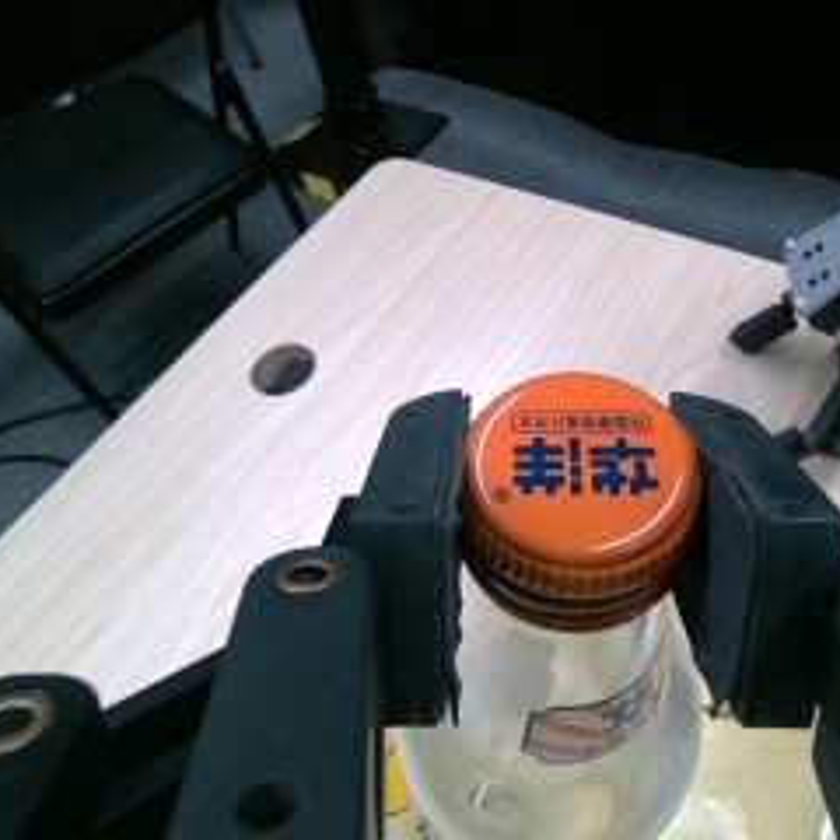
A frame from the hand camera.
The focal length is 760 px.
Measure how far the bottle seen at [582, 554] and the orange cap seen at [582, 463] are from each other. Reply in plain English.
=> The distance is about 13 millimeters.
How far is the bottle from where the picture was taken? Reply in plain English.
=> It's roughly 81 millimeters from the lens.
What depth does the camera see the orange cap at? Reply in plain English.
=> Maybe 90 millimeters.
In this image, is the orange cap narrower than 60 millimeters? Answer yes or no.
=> yes
